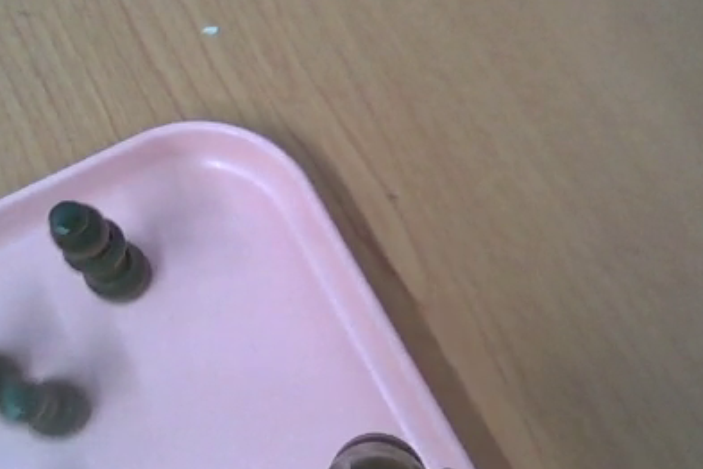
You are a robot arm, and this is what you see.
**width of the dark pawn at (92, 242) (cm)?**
1.3 cm

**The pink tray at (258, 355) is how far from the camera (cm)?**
18.6 cm

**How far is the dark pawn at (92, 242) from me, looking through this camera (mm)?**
156 mm

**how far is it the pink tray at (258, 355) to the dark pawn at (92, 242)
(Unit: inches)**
2.1 in

